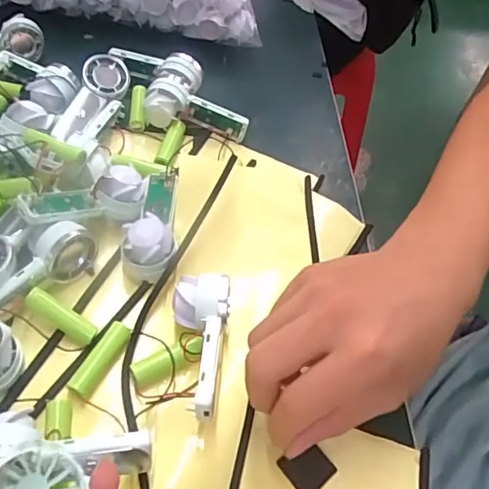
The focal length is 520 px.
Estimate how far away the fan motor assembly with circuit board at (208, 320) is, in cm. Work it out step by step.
Endpoints: (205, 273), (198, 417)
Real size ≈ 8.9 cm
Size in the image = sqrt((205 - 198)^2 + (417 - 273)^2) = 144 px
Distance = focal length * real size / size in the image = 520 * 8.9 / 144 = 32.1 cm
